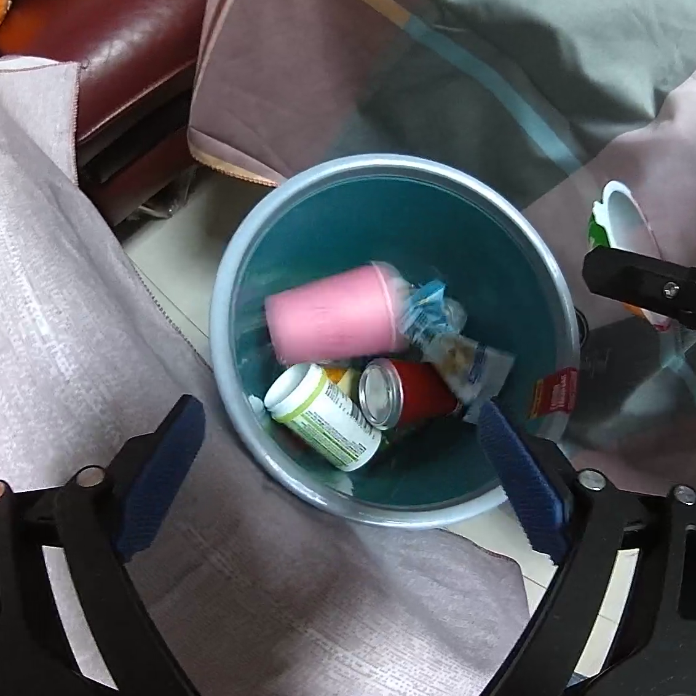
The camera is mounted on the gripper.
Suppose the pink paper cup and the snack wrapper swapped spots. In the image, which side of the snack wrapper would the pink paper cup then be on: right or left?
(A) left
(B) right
B
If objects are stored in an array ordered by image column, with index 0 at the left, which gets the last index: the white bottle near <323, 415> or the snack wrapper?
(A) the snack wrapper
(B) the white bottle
A
